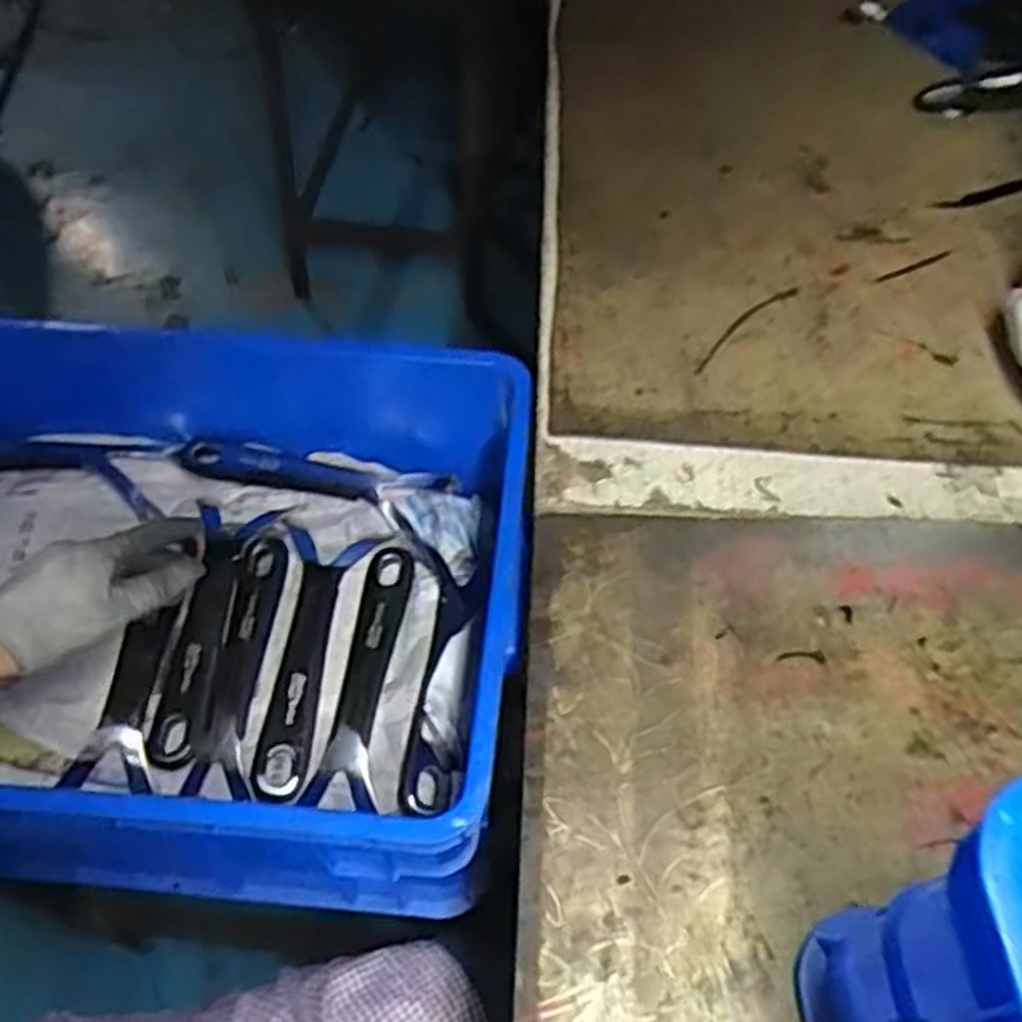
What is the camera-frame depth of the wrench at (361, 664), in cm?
65.2
